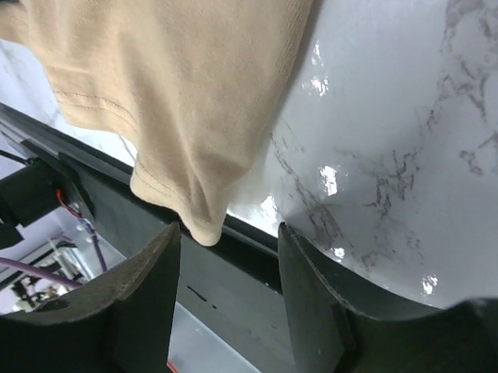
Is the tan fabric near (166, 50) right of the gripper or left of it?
My answer: left.

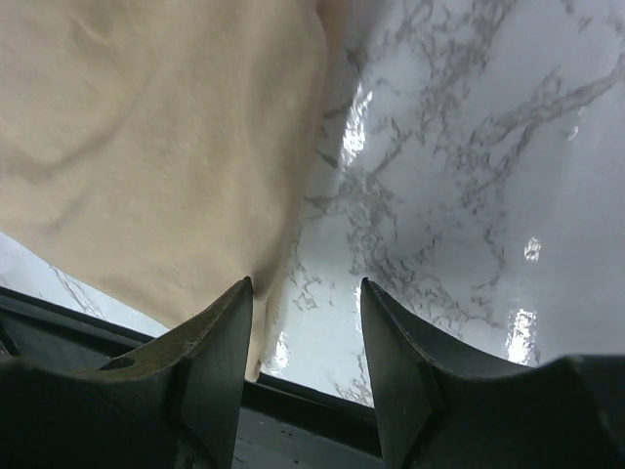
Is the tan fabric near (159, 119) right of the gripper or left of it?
My answer: left.

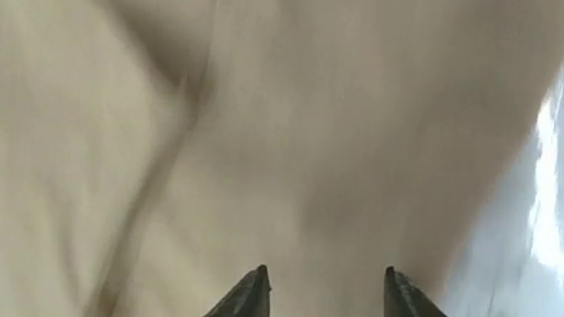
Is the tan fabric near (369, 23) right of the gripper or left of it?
My answer: right.

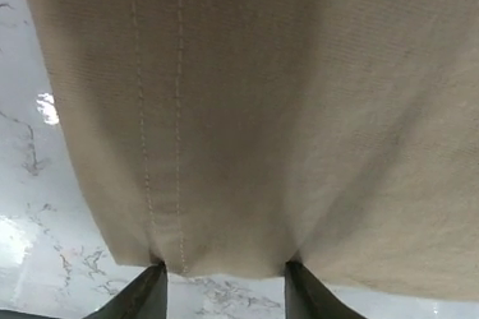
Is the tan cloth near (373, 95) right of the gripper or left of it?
My answer: right.

